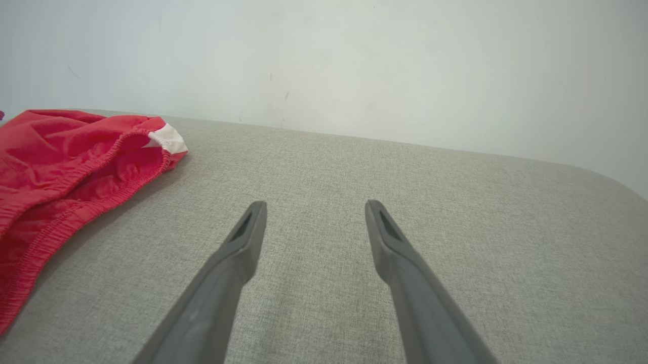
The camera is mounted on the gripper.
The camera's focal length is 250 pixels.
Input: Quick one: depth of the point at column 90, row 344? Roughly is fine. Answer in a sentence.
Output: Along the camera's viewing axis, the point at column 90, row 344 is 134mm out.
Input: Along the viewing direction, how far away is the point at column 262, row 303? Roughly is fine. Answer in a sentence.
Output: The estimated depth of the point at column 262, row 303 from the camera is 155mm.
Input: Can you estimate how far the point at column 262, row 303 is from the point at column 292, row 212? Roughly is fine. Answer in a sentence.
Output: The point at column 292, row 212 and the point at column 262, row 303 are 80mm apart.
Input: What's the depth of the point at column 105, row 129 in this frame? Roughly is fine. Answer in a sentence.
Output: The depth at the point at column 105, row 129 is 227mm.
